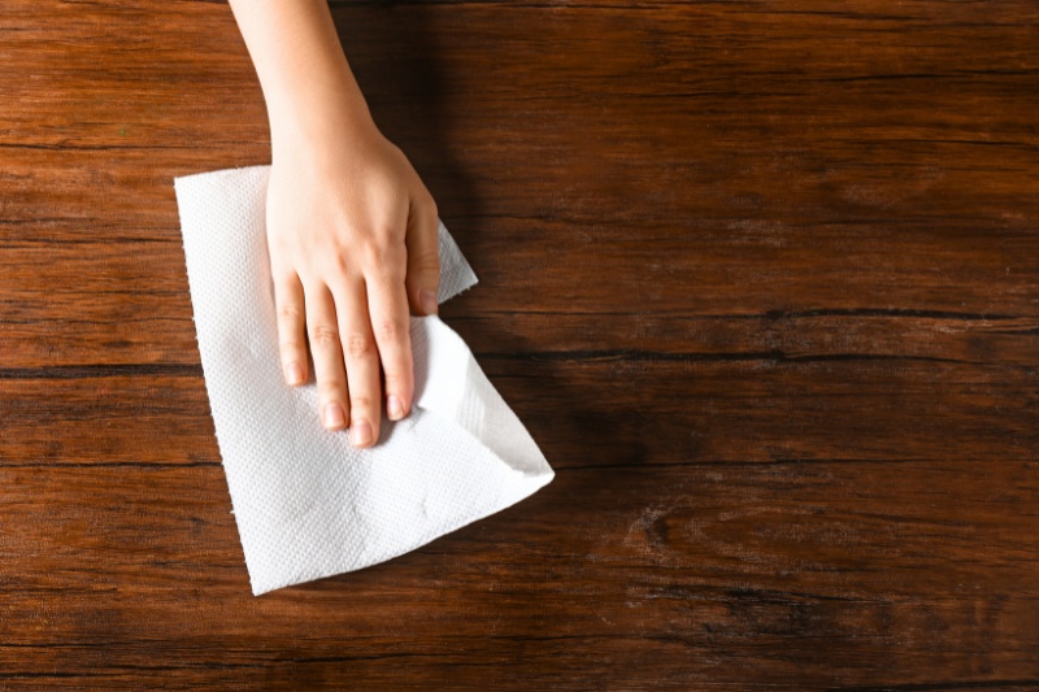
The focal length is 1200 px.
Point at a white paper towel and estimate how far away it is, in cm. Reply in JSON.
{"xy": [287, 435], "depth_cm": 65.8}
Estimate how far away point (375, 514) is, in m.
0.653
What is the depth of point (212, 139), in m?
0.703
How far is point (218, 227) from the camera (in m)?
0.679
